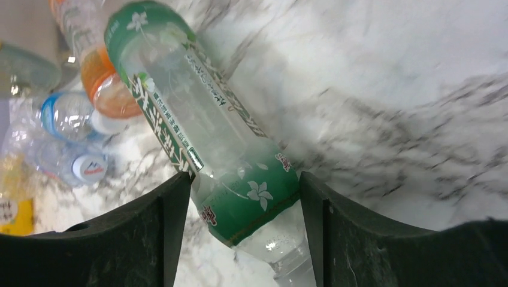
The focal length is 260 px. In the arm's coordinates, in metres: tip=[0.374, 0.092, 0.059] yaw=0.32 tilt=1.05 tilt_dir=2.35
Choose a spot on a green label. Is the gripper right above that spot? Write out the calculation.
Green label: at (248, 192)
Spot straight below the gripper: (244, 177)
Gap right in the image ≈ 0.013 m
Gap up in the image ≈ -0.006 m
Image right, in the arm's axes = (cos(yaw), sin(yaw)) = (cos(0.32), sin(0.32)) = (0.949, 0.315)
Image up, in the arm's axes = (-sin(yaw), cos(yaw)) = (-0.315, 0.949)
Move = gap right · image right + gap up · image up = 0.013 · (0.949, 0.315) + (-0.006) · (-0.315, 0.949) = (0.014, -0.002) m
Goal = tip + move = (0.374, 0.092) + (0.014, -0.002) = (0.388, 0.090) m
Length of the move = √(0.014² + (-0.002)²) = 0.014 m
Lined up (within 0.02 m)? 0.014 < 0.02, so yes
